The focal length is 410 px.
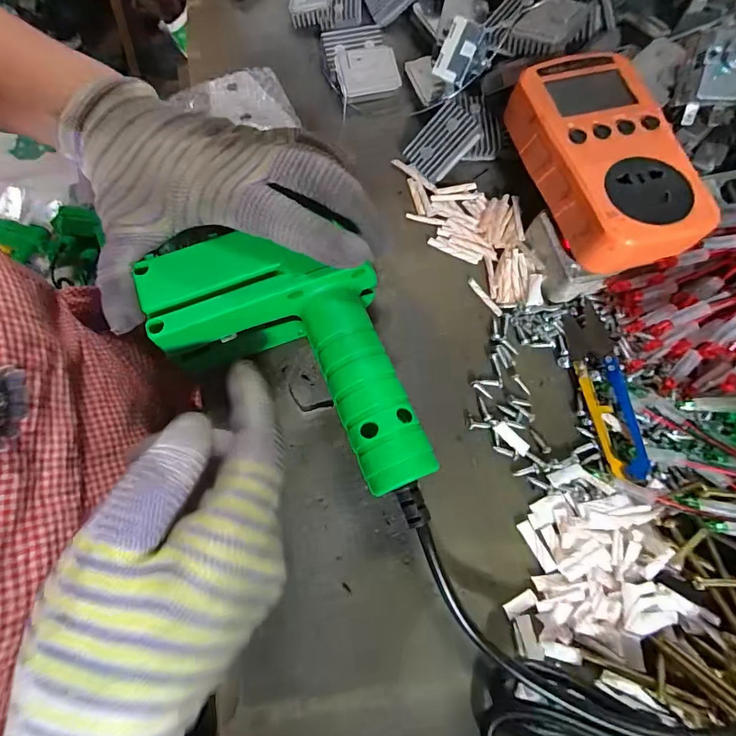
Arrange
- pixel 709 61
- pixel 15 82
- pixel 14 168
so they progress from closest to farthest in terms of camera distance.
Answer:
pixel 15 82 < pixel 709 61 < pixel 14 168

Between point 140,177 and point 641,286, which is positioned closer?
point 140,177

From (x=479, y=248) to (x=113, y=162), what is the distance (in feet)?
0.72

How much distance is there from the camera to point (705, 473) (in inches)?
8.98

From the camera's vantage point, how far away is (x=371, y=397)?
7.35 inches

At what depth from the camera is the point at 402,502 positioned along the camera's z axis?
0.648 feet

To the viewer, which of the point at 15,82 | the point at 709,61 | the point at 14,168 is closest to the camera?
the point at 15,82

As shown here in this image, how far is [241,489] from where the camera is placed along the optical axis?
149mm

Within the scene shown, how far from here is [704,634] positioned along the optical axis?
0.22 metres

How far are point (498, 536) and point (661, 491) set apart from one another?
88 millimetres

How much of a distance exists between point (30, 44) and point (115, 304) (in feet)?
0.51

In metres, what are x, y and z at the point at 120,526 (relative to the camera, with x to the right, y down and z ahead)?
(-0.081, 0.051, 0.131)

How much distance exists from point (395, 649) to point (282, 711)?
61 mm

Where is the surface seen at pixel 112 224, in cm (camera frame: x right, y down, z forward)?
(-13.1, -7.3, 19.4)

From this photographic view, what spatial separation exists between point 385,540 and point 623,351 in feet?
0.56

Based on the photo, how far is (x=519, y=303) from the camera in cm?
26.1

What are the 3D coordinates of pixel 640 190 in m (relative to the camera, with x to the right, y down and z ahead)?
(0.139, -0.092, 0.217)

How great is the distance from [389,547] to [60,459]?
0.17 m

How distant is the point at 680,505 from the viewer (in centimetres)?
22.9

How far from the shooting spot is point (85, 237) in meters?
0.91

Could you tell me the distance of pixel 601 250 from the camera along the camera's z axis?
0.701ft

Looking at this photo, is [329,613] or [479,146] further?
[479,146]

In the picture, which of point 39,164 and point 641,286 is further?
point 39,164
